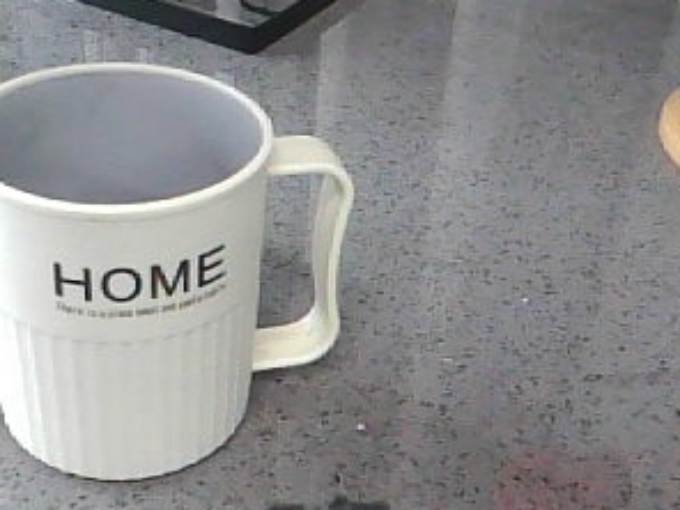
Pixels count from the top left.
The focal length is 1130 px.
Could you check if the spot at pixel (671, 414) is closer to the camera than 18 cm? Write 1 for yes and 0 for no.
0
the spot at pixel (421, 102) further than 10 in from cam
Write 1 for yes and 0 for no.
1
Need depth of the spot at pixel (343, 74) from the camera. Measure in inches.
22.4 in
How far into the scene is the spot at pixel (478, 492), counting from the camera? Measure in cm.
33.8 cm
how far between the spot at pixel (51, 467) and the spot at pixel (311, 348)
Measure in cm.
8.9 cm
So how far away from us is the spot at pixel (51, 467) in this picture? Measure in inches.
13.0 in
